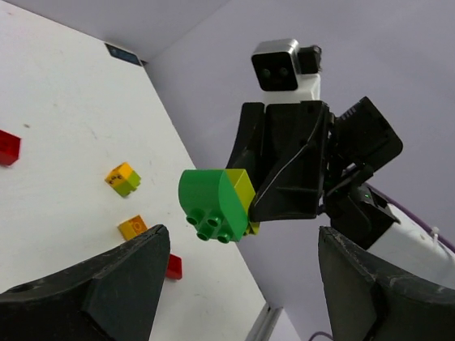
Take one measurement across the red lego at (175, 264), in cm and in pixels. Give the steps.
True size ≈ 3.7 cm
Edge pixels: (173, 279), (177, 257)
Size in pixels = √((177 - 173)² + (279 - 257)²) = 22 px
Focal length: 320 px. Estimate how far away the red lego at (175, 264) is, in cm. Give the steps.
Depth = focal length · true size / size in pixels = 320 · 3.7 / 22 = 53.8 cm
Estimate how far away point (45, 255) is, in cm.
36.8
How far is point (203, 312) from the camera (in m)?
0.570
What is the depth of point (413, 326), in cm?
6.0
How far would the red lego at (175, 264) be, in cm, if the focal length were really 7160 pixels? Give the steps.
Depth = focal length · true size / size in pixels = 7160 · 3.7 / 22 = 1204.2 cm
